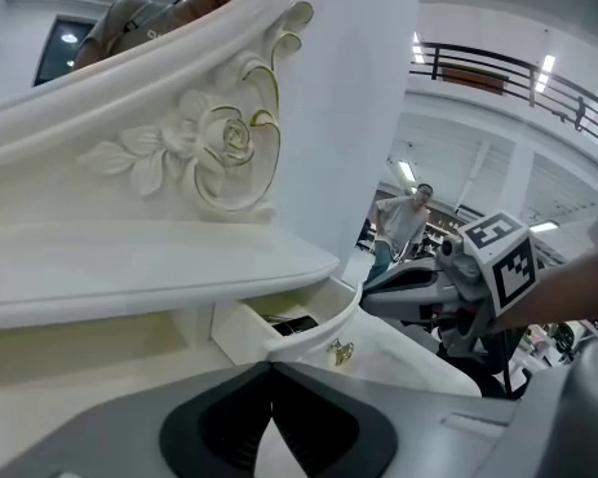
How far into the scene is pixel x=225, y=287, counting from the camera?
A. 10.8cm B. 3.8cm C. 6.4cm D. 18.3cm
A.
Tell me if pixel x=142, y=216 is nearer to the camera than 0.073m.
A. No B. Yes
A.
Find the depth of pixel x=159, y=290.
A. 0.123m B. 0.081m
B.
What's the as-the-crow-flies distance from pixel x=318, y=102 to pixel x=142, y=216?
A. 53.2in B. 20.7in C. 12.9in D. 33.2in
C.
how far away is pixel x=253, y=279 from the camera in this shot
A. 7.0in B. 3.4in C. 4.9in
C.
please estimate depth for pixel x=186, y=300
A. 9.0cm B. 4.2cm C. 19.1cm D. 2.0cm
A.
